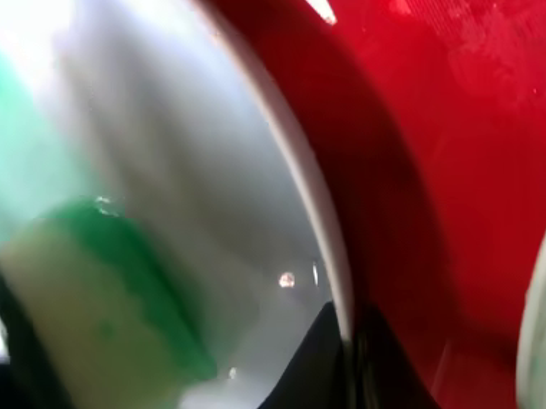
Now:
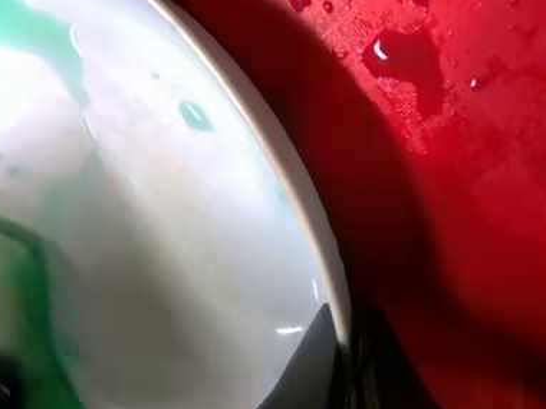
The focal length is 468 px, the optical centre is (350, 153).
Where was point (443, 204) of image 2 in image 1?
[417, 72]
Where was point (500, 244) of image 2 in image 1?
[467, 120]
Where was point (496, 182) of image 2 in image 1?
[474, 54]
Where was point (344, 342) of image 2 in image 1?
on the gripper
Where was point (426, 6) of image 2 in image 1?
out of view
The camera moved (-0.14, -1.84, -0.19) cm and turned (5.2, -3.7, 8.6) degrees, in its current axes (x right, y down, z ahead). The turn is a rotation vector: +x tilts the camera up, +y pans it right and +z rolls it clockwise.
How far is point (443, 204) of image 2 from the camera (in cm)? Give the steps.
Match in image 1: (417, 72)
Lens distortion: small
Without the rotation = (417, 72) rotated by (-5.2, 3.7, -8.6) degrees = (437, 103)
Shift in y = 103 − 204 = -101 px
Pixels from centre = 103 − 153 = -50 px
Depth = (focal length × move down − pixels from centre × move ahead) ÷ shift = (468 × (-1.84) − (-50) × (-0.19)) ÷ (-101) = (-861.12 − 9.5) ÷ (-101) = -870.62 ÷ (-101) = 8.6 cm
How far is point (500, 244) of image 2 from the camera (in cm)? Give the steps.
Match in image 1: (467, 120)
Lens distortion: small
Without the rotation = (467, 120) rotated by (-5.2, 3.7, -8.6) degrees = (496, 143)
Shift in y = 143 − 244 = -101 px
Pixels from centre = 143 − 153 = -10 px
Depth = (focal length × move down − pixels from centre × move ahead) ÷ shift = (468 × (-1.84) − (-10) × (-0.19)) ÷ (-101) = (-861.12 − 1.9) ÷ (-101) = -863.02 ÷ (-101) = 8.5 cm
